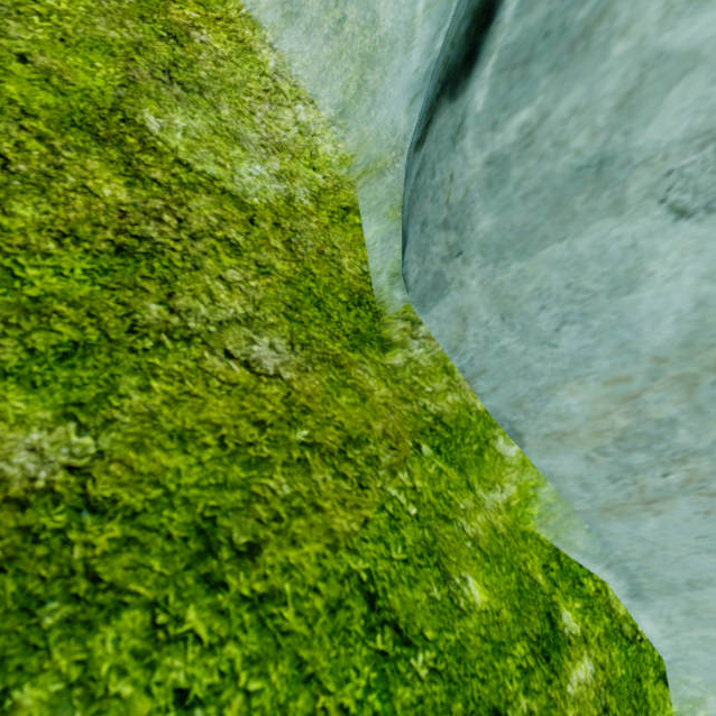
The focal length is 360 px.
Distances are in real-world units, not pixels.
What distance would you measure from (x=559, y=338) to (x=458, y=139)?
0.38 meters

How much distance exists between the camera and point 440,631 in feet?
1.73

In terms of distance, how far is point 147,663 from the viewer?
1.33 feet

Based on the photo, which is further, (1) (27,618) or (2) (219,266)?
(2) (219,266)

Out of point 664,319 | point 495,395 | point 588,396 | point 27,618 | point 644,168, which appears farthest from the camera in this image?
point 495,395

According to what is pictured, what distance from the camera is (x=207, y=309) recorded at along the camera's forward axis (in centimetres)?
61

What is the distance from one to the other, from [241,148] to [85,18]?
1.20 ft

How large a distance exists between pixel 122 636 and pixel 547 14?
0.96 meters

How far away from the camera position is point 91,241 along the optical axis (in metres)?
0.58

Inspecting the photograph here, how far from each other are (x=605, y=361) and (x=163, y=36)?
1108 mm

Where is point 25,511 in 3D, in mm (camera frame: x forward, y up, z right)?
(430, -183, -398)

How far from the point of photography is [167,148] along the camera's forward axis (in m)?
0.70

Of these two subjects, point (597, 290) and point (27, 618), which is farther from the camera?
point (597, 290)

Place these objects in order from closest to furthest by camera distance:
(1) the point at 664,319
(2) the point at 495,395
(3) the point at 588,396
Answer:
(1) the point at 664,319
(3) the point at 588,396
(2) the point at 495,395

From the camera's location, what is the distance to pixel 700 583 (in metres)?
0.64

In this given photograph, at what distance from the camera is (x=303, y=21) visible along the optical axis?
0.91m

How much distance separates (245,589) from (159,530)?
0.13 m

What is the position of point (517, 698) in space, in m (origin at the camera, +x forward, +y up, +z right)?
(0.54, -0.51, 0.24)

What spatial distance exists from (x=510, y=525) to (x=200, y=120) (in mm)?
1052

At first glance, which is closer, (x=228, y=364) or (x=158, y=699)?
(x=158, y=699)

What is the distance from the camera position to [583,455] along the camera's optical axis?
661 millimetres

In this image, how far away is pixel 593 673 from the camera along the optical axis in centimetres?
64

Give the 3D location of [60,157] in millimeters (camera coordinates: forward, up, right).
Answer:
(605, 338, -502)
